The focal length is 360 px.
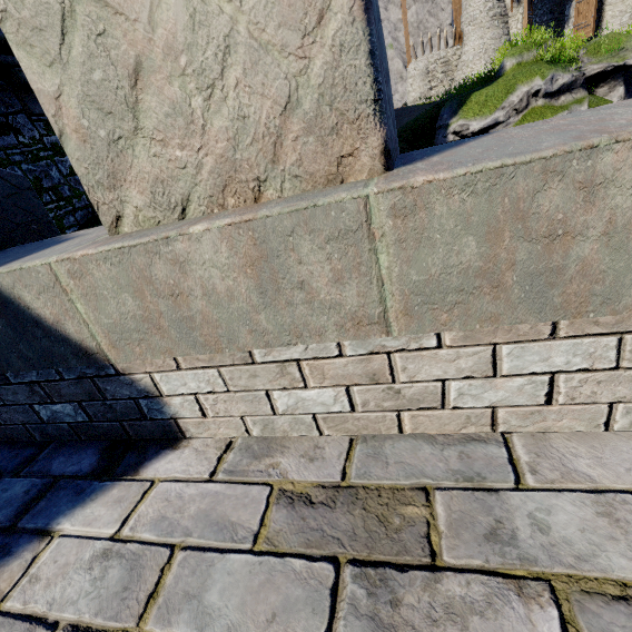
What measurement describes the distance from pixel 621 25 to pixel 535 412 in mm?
33363

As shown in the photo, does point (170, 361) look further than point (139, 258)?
Yes

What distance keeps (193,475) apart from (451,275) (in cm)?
145

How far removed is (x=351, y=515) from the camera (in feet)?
4.28

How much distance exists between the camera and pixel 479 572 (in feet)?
3.39

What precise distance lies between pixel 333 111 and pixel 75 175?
10.3m

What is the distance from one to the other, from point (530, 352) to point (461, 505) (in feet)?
1.95

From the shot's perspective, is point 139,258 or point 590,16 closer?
point 139,258

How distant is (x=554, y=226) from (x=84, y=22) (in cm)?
173

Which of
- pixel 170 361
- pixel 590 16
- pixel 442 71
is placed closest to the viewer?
pixel 170 361

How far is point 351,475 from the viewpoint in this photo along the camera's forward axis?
1.43 m

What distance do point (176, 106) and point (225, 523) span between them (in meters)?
1.62

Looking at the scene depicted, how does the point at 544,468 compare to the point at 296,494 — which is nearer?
the point at 544,468

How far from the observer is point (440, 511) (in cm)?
122

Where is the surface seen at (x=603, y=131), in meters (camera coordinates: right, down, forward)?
(0.82, -0.52, 1.02)

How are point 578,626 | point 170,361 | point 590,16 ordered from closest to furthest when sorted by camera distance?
point 578,626 → point 170,361 → point 590,16

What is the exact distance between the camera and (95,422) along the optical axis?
6.61 feet

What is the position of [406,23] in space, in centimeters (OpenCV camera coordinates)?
(693, -2213, 2779)

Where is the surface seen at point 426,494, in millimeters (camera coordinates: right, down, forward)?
(418, 674, 1311)

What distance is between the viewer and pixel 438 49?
28.1 m

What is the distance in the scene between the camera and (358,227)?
116cm

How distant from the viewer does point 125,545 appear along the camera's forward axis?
1.41m

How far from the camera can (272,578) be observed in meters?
1.15
